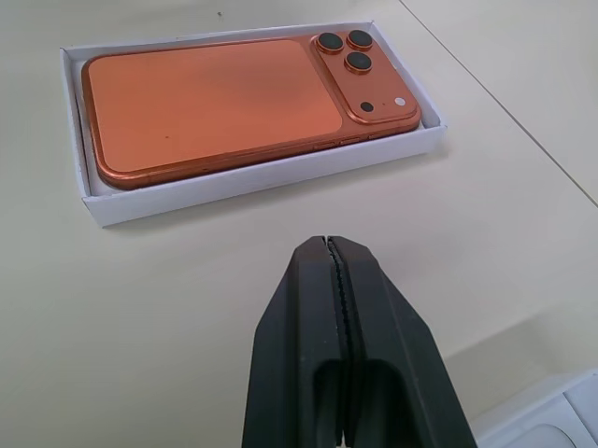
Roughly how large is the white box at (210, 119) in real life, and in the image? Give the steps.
Physical span ≈ 19.4 cm
Edges: (71, 139), (423, 89)
Apparent span = √((423 - 71)² + (139 - 89)²) = 356 px
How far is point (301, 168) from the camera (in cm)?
18.5
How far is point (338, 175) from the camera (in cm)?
20.3
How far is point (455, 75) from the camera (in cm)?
27.1
